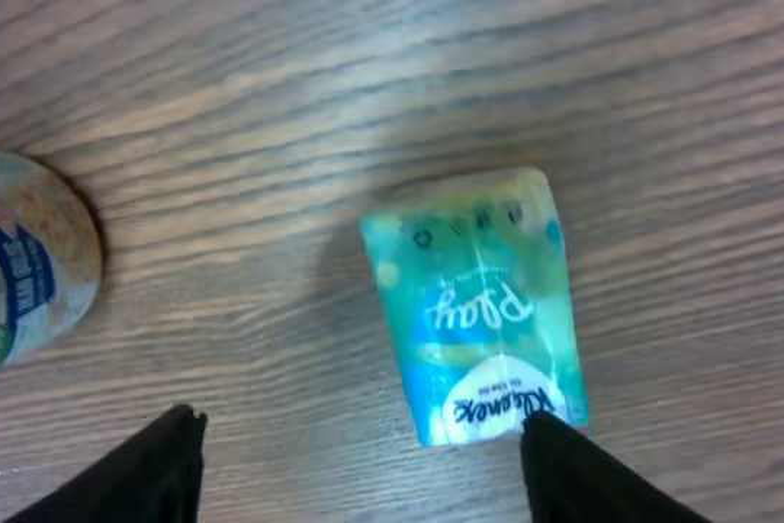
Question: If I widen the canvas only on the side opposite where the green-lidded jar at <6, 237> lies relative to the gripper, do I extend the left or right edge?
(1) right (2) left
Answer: 1

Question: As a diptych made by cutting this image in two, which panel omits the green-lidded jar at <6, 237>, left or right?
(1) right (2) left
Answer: 1

